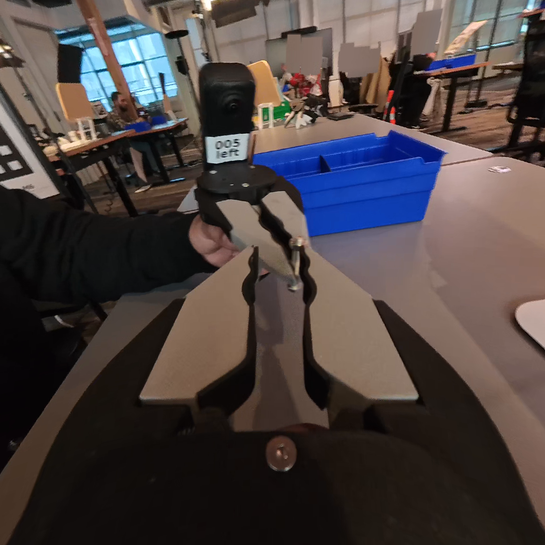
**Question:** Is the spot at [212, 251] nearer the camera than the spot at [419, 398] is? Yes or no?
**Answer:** No

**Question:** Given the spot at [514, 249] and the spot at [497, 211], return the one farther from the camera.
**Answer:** The spot at [497, 211]

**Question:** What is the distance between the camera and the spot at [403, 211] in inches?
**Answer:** 15.7 in

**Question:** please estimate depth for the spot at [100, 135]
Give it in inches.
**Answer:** 91.6 in

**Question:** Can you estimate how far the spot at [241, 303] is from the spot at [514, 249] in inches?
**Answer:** 15.1 in

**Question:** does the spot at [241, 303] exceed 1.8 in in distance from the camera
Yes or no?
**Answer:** Yes

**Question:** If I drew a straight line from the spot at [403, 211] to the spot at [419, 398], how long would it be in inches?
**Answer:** 15.5 in

